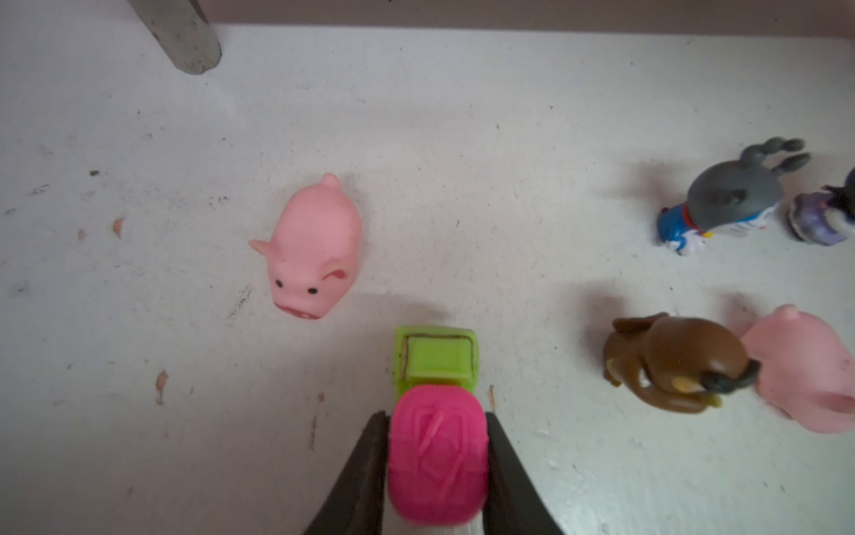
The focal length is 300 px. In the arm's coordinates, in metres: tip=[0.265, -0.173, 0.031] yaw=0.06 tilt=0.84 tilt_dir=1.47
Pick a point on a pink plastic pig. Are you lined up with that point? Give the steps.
Pink plastic pig: at (310, 251)
Going straight down, the gripper lands at: (429, 431)
Offset right in the picture ≈ -0.042 m
Offset up in the picture ≈ 0.053 m
Picture right, in the arm's axes = (cos(yaw), sin(yaw)) = (cos(0.06), sin(0.06)) = (0.998, 0.060)
Picture up, in the arm's axes = (-sin(yaw), cos(yaw)) = (-0.060, 0.998)
Move = offset right × picture right + offset up × picture up = -0.042 × (0.998, 0.060) + 0.053 × (-0.060, 0.998) = (-0.045, 0.050) m
Target = tip + move = (0.265, -0.173) + (-0.045, 0.050) = (0.220, -0.123) m
Distance to move = √((-0.045)² + 0.050²) = 0.067 m
Lined up (within 0.02 m)? 0.067 ≥ 0.02, so no
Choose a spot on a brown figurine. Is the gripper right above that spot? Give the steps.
Brown figurine: at (681, 361)
Going straight down, the gripper lands at: (429, 431)
Offset right in the picture ≈ 0.078 m
Offset up in the picture ≈ 0.019 m
Picture right, in the arm's axes = (cos(yaw), sin(yaw)) = (cos(0.06), sin(0.06)) = (0.998, 0.060)
Picture up, in the arm's axes = (-sin(yaw), cos(yaw)) = (-0.060, 0.998)
Move = offset right × picture right + offset up × picture up = 0.078 × (0.998, 0.060) + 0.019 × (-0.060, 0.998) = (0.077, 0.024) m
Target = tip + move = (0.265, -0.173) + (0.077, 0.024) = (0.342, -0.149) m
Distance to move = √(0.077² + 0.024²) = 0.081 m
Lined up (within 0.02 m)? 0.081 ≥ 0.02, so no
